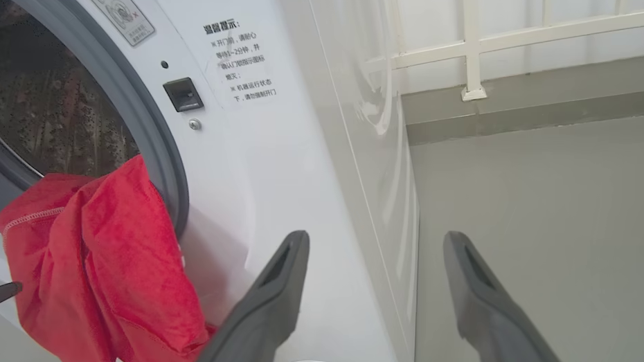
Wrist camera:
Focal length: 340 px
Q: Which way in the image should the white railing @ (490, 43) be dragged so it ends up nearer the printed notice @ (235, 41), right or left?
A: Left
Q: If a fog effect that thickens with distance were added to this image, which of the printed notice @ (235, 41) or the white railing @ (490, 43) would stay more clearly visible?
A: The printed notice
Q: If a robot cleared objects in order of distance from the camera, farthest first, would the white railing @ (490, 43) be cleared before the printed notice @ (235, 41)?
A: Yes
Q: If a pointer moved straight across the picture from right to left, would it pass the white railing @ (490, 43) before the printed notice @ (235, 41)?
A: Yes
